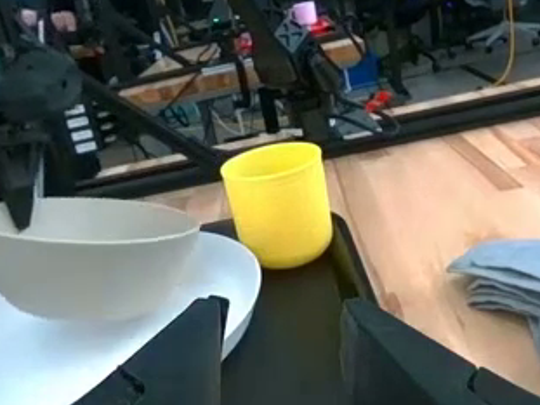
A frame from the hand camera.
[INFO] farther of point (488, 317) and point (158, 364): point (488, 317)
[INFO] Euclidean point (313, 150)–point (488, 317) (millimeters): 196
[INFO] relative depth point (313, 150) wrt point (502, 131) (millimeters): -230
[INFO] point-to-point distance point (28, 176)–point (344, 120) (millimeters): 460
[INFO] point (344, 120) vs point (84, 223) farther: point (344, 120)
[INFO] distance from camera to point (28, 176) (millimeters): 413
